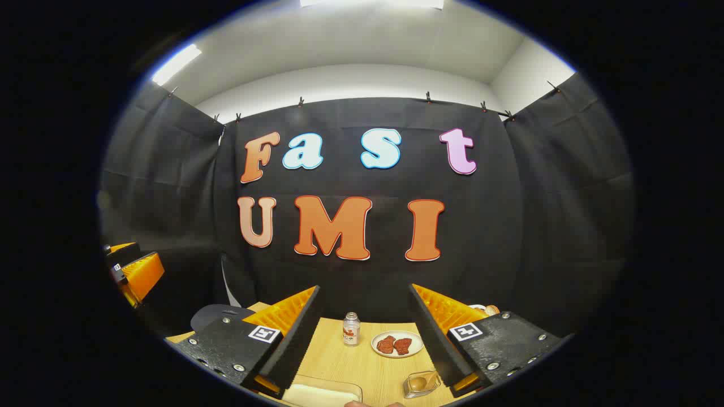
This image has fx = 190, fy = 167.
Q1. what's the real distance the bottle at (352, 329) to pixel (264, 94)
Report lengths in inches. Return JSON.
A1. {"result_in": 69.8}

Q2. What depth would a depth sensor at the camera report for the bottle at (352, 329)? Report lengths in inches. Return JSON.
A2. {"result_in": 19.3}

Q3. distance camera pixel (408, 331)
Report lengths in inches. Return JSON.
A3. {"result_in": 22.6}

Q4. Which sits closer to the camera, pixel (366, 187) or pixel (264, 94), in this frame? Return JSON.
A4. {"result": "pixel (366, 187)"}

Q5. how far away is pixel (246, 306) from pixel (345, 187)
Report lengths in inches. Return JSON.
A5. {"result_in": 42.3}

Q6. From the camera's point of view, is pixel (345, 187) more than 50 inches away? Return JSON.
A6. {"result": false}

